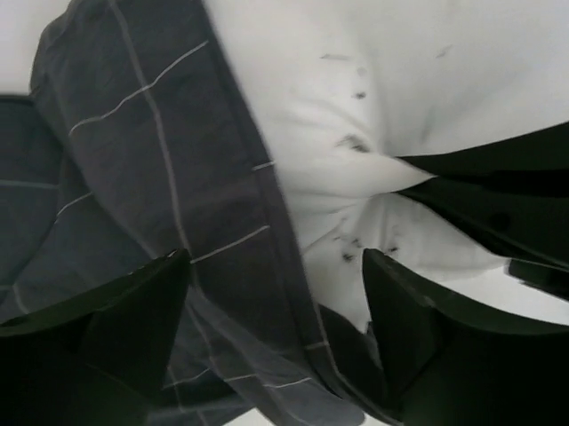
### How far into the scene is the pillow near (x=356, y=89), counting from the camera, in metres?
around 0.174 metres

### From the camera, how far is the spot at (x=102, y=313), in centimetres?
around 8.1 centimetres

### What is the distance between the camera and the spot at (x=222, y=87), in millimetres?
around 160 millimetres

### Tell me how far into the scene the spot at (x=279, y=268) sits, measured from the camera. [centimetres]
around 14.4 centimetres

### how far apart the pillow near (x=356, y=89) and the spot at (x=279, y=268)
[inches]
around 3.9 inches

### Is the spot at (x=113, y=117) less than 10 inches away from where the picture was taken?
yes

